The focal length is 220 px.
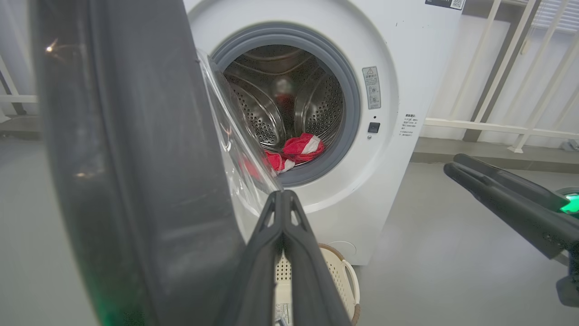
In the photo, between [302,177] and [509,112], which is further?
[509,112]

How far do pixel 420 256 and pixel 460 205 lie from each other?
0.421 meters

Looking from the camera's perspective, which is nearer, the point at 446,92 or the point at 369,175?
the point at 369,175

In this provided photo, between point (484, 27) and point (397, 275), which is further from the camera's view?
point (484, 27)

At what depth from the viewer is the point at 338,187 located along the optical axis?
1.705 feet

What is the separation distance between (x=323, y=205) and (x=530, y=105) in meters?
1.539

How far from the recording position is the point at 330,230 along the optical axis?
571 millimetres

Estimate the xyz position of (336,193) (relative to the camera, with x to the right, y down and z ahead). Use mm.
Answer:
(115, 90, 526)

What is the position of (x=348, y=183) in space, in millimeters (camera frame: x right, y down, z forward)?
(140, 64, 513)

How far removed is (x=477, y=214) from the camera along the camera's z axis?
2.906 ft

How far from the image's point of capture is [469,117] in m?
1.323

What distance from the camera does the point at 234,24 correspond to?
0.356 metres

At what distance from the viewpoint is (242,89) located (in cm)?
75.5

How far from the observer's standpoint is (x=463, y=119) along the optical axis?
133.4cm

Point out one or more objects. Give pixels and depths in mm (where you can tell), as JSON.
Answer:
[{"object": "white railing", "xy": [495, 127], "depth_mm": 1258}, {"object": "door", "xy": [135, 158]}]

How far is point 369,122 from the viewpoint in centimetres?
44.3

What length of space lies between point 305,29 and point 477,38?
4.265 feet

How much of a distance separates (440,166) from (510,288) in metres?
0.744
